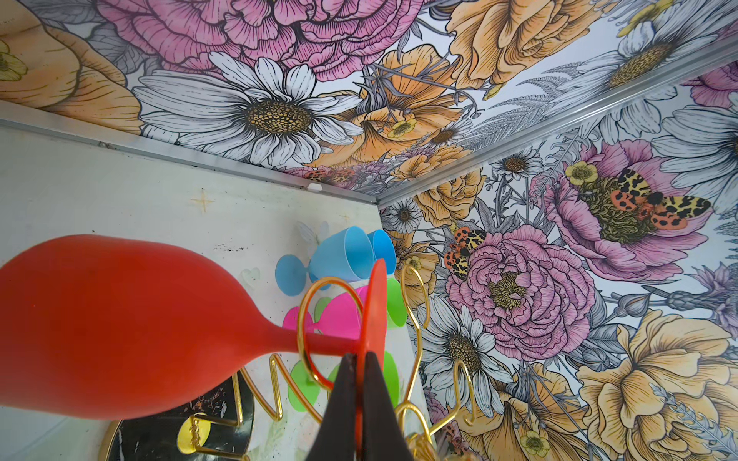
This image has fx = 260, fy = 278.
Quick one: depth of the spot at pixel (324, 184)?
roughly 70.6 centimetres
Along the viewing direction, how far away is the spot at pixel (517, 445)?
roughly 71.7 centimetres
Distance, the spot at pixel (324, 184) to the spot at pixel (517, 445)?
roughly 85.8 centimetres
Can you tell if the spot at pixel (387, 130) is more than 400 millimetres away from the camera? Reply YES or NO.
YES
